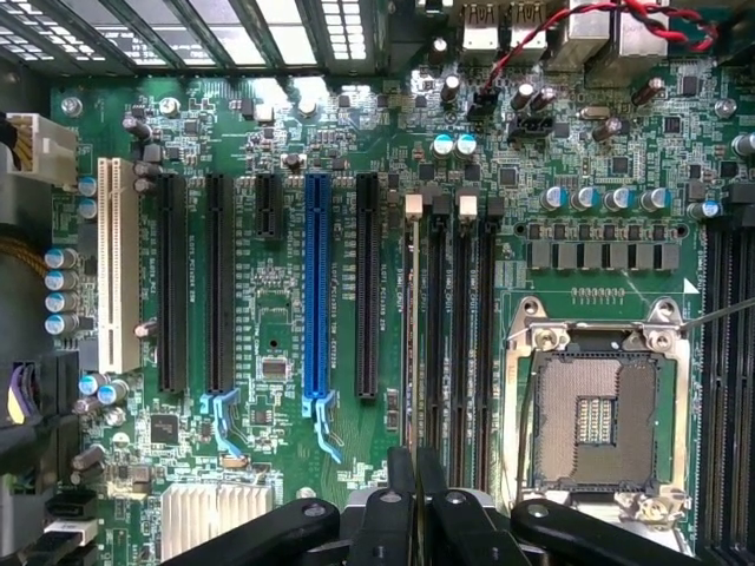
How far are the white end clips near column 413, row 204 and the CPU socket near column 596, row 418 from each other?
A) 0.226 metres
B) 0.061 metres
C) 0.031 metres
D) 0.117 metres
D)
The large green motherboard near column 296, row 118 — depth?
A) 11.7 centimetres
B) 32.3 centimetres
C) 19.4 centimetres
C)
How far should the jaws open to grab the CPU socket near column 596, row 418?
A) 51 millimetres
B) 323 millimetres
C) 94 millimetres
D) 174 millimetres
A)
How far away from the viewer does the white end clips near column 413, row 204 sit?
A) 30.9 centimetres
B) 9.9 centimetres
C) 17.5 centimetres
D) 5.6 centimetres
C)
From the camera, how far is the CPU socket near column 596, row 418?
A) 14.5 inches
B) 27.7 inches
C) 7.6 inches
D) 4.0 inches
C)
